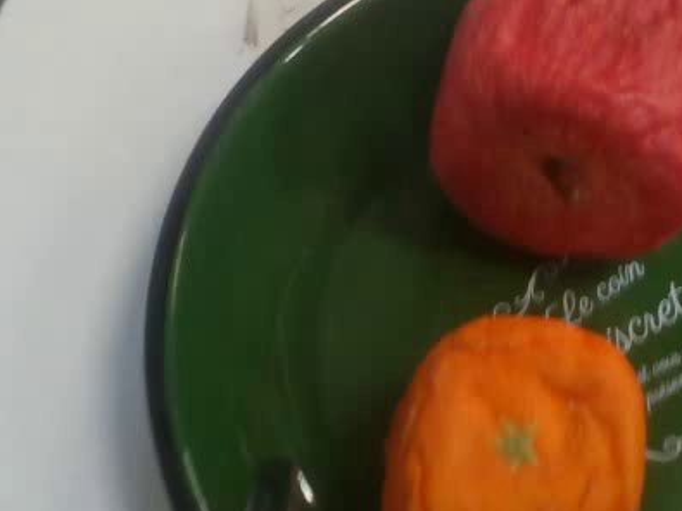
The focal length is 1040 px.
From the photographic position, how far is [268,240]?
26.2cm

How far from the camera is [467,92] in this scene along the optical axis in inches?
8.99

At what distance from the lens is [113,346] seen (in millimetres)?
262

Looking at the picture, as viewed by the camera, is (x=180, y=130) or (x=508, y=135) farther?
(x=180, y=130)

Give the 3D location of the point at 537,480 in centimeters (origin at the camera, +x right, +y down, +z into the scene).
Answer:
(4.0, 4.6, 21.1)

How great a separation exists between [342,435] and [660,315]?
0.086m

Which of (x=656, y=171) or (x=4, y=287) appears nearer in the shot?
(x=656, y=171)

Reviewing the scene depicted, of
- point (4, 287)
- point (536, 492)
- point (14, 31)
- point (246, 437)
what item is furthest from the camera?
point (14, 31)

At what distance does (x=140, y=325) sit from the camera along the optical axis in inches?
10.42

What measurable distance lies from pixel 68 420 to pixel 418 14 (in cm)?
13.5

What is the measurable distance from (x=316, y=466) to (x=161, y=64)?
0.406 feet

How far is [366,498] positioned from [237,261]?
0.065 metres

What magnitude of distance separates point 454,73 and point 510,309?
65 mm

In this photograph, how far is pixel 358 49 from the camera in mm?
269

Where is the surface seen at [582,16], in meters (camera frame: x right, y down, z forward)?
(0.051, -0.051, 0.226)

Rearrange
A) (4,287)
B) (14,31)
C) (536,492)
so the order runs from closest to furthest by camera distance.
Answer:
(536,492)
(4,287)
(14,31)

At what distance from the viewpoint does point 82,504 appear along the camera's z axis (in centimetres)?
24.6

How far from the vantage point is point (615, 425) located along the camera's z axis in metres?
0.214

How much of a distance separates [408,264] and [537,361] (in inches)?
2.23

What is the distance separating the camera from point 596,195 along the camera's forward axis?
23.7 cm

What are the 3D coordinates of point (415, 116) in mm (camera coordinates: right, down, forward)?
(20, -37, 280)

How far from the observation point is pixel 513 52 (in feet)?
0.729

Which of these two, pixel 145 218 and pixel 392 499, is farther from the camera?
pixel 145 218
